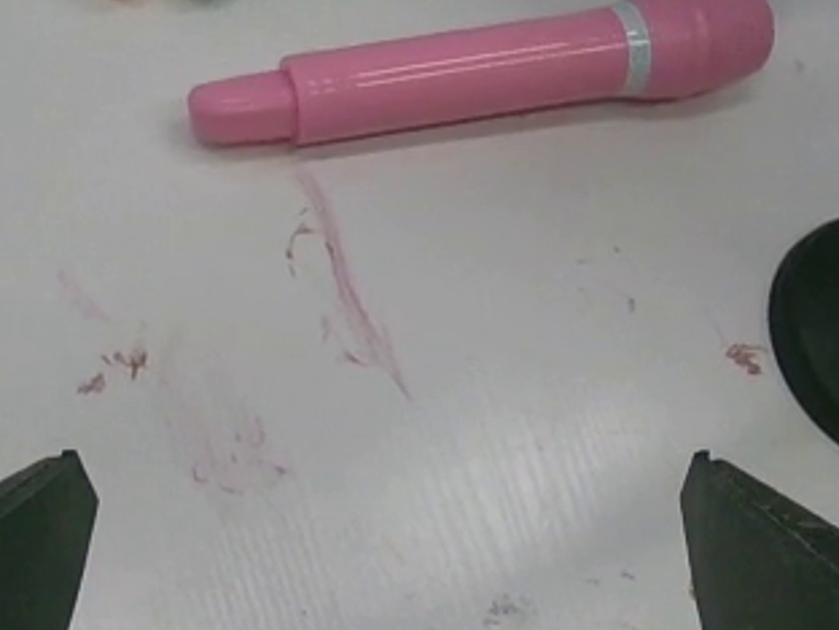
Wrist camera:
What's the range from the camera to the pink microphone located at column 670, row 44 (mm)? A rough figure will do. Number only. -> 412
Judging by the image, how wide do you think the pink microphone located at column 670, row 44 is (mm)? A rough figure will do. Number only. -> 33
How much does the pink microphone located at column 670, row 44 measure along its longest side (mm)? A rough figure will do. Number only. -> 236
